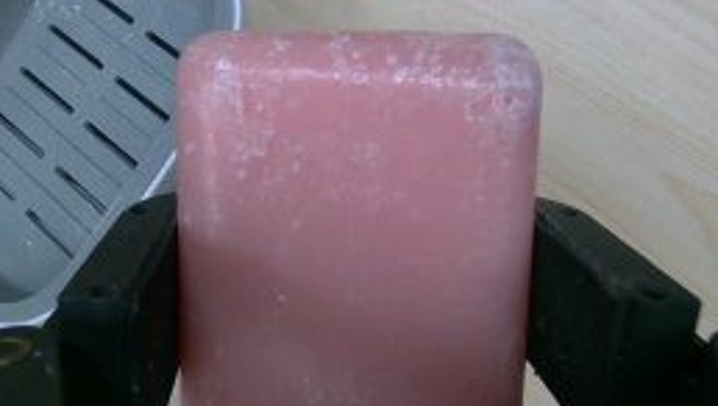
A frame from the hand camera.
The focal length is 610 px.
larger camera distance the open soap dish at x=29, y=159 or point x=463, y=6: point x=463, y=6
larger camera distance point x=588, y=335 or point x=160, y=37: point x=160, y=37
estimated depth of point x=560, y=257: 9 centimeters
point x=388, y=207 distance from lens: 8 centimeters
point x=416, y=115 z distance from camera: 8 centimeters
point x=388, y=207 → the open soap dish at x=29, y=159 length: 14 centimeters
